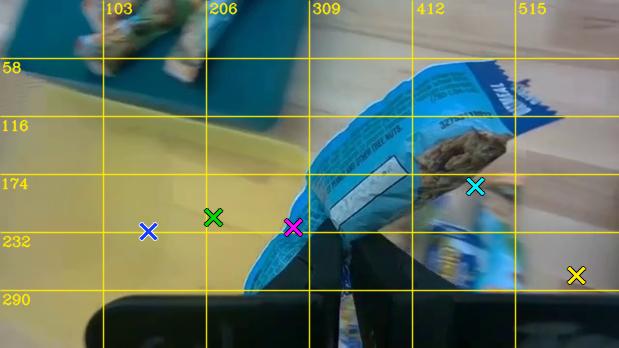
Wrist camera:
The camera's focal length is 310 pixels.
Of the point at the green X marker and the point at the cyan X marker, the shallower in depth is the point at the cyan X marker.
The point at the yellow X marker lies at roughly 22.5 cm from the camera.
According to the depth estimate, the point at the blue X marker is 30.1 cm from the camera.
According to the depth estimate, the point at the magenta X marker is 10.2 cm from the camera.
